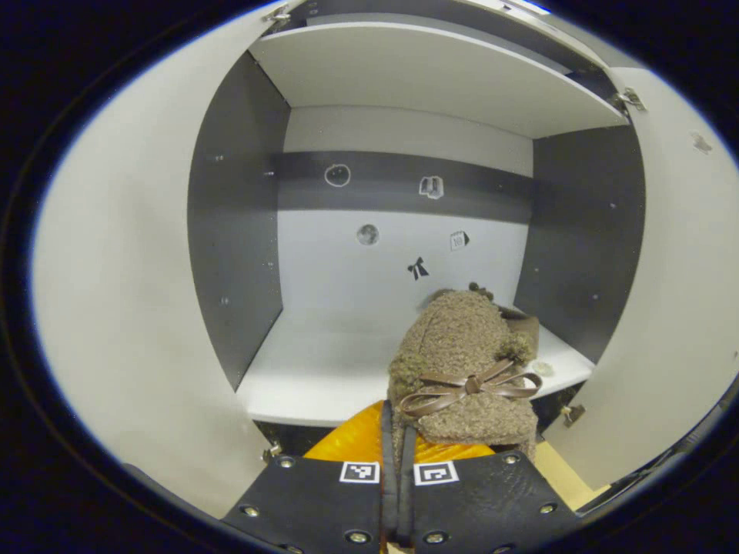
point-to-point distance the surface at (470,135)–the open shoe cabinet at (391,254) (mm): 459
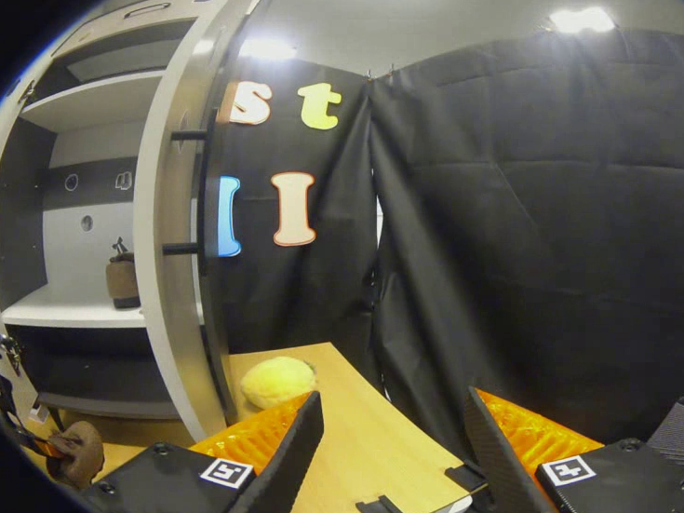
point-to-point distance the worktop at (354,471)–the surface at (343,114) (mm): 1332
